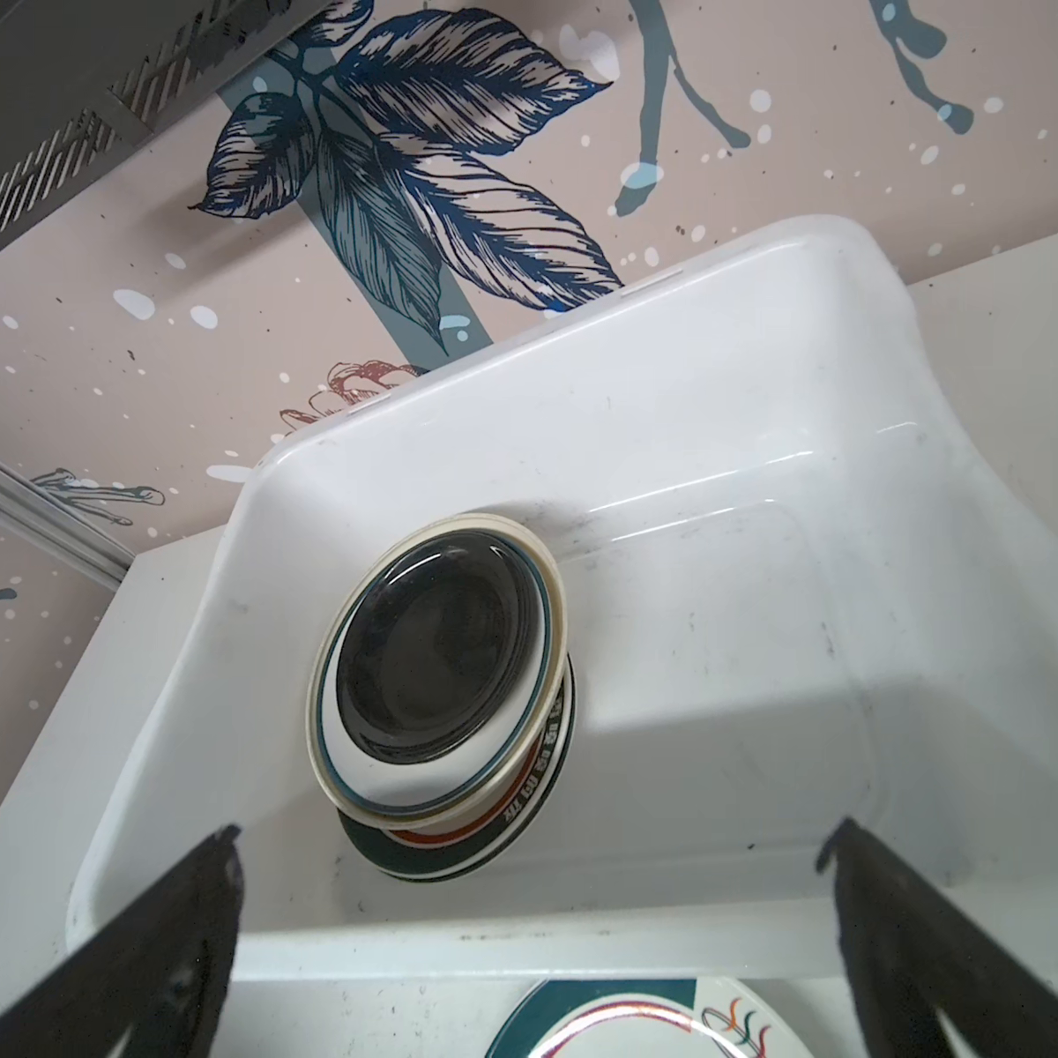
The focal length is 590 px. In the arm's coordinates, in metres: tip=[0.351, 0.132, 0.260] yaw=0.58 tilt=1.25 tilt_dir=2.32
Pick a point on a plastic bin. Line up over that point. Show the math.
Plastic bin: at (521, 954)
Spot straight below the gripper: (700, 957)
Gap right in the image ~ -0.054 m
Gap up in the image ~ 0.005 m
Image right, in the arm's axes = (cos(yaw), sin(yaw)) = (cos(0.58), sin(0.58)) = (0.836, 0.548)
Image up, in the arm's axes = (-sin(yaw), cos(yaw)) = (-0.548, 0.836)
Move = gap right * image right + gap up * image up = -0.054 * (0.836, 0.548) + 0.005 * (-0.548, 0.836) = (-0.048, -0.025) m
New position = tip + move = (0.351, 0.132) + (-0.048, -0.025) = (0.303, 0.107) m
Distance to move = sqrt((-0.048)**2 + (-0.025)**2) = 0.054 m
Lined up before the move (within 0.02 m)? 0.054 >= 0.02, so no
